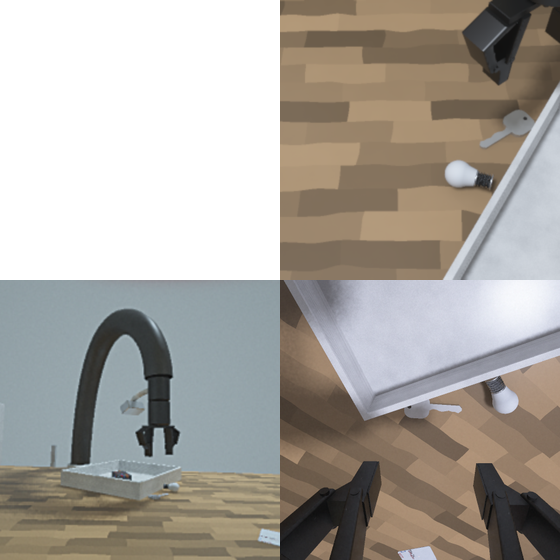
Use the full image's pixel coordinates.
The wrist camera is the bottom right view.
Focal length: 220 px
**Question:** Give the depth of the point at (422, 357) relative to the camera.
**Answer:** about 194 millimeters

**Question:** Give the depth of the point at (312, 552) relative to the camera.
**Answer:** about 352 millimeters

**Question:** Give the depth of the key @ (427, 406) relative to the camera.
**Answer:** about 217 millimeters

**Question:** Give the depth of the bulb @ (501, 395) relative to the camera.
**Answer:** about 192 millimeters

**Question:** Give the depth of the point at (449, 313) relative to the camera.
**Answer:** about 176 millimeters

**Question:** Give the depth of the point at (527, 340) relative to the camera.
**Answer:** about 185 millimeters

